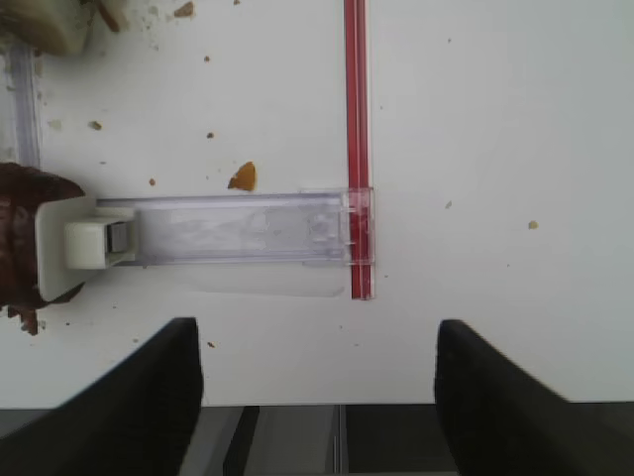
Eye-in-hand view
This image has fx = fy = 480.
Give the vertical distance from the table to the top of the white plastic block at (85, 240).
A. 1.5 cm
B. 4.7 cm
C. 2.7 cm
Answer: B
